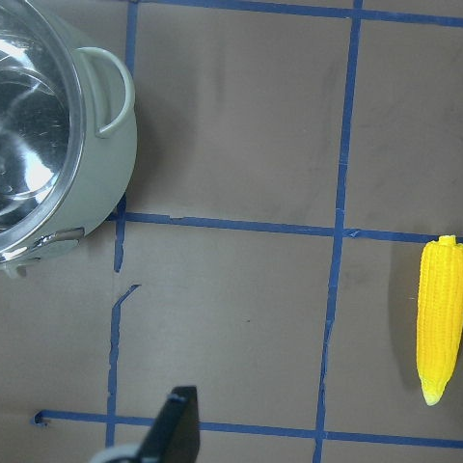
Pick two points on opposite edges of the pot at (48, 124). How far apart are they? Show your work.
Physical size ≈ 20.9 cm
Opposite edges: (62, 20), (62, 253)
Apparent size = 253 - 20 = 233 px
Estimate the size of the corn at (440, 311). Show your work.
Physical size ≈ 18.5 cm
Opposite edges: (433, 404), (447, 235)
Apparent size = √((447 - 433)² + (404 - 235)²) = 170 px
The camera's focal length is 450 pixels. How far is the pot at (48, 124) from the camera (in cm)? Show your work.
Depth = focal length · physical size / apparent size = 450 · 20.9 / 233 = 40.4 cm
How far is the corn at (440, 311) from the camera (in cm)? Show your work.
Depth = focal length · physical size / apparent size = 450 · 18.5 / 170 = 49.0 cm
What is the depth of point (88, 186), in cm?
38.8
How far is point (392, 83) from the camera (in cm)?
48.5
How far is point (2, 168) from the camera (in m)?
0.45
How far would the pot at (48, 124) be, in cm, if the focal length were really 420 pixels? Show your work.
Depth = focal length · physical size / apparent size = 420 · 20.9 / 233 = 37.7 cm
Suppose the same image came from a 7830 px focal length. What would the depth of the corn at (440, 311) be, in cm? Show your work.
Depth = focal length · physical size / apparent size = 7830 · 18.5 / 170 = 852.1 cm
